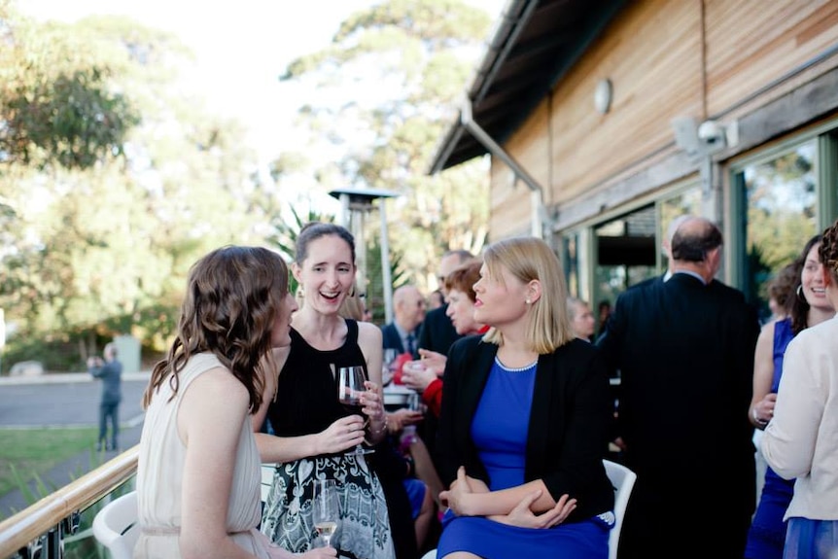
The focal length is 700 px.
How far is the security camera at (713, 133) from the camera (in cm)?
476.2
